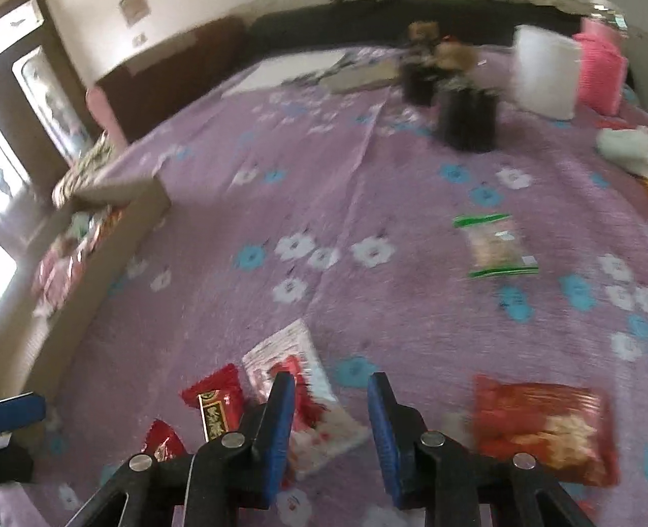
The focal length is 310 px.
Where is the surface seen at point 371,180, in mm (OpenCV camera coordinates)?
(36, -63, 229)

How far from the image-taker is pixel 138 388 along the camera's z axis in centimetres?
15.5

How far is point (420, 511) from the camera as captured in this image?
3.64 inches

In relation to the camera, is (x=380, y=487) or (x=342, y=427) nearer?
(x=380, y=487)

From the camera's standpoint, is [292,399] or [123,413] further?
[123,413]

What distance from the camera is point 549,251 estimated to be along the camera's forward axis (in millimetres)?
158

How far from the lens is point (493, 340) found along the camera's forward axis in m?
0.13

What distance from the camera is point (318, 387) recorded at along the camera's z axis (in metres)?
0.14

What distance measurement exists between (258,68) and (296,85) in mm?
210

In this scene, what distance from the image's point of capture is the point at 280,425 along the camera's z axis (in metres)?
0.08

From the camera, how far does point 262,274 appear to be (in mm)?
192

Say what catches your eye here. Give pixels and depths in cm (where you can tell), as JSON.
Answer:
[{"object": "green-edged packet", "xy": [494, 247], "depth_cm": 15.9}, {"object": "larger red bag", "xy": [547, 428], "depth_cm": 9.1}, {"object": "white container", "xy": [545, 71]}]

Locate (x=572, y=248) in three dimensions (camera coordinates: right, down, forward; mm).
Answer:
(159, -15, 155)

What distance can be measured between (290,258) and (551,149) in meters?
0.24

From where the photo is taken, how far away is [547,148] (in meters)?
0.21

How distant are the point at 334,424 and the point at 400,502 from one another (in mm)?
71

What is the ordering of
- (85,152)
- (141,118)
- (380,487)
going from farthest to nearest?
(85,152)
(141,118)
(380,487)

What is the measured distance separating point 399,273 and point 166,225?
20.4 centimetres
